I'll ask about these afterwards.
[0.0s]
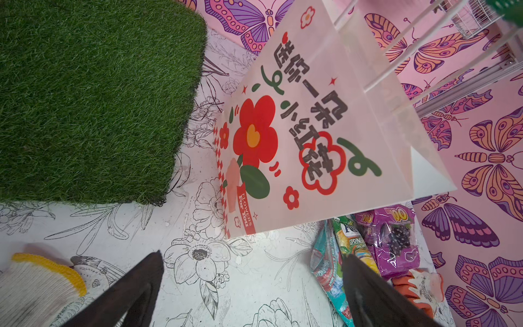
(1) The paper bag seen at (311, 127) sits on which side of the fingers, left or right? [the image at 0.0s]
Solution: Right.
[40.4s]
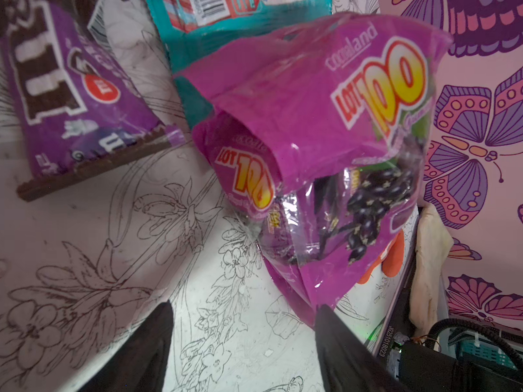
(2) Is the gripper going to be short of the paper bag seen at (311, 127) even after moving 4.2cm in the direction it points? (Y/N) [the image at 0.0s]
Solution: Y.
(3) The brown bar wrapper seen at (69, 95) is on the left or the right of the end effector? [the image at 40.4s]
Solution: Left.
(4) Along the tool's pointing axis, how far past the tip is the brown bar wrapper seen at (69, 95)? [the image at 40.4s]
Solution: 1.5cm.
